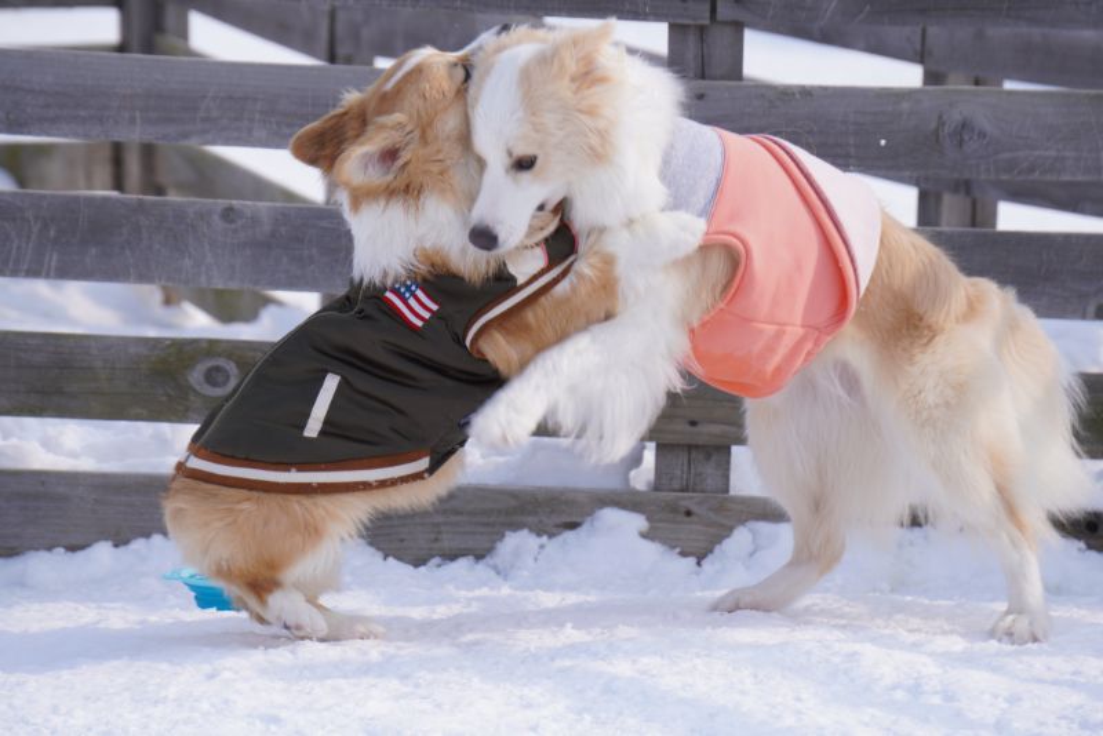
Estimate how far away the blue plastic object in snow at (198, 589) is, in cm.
589.1
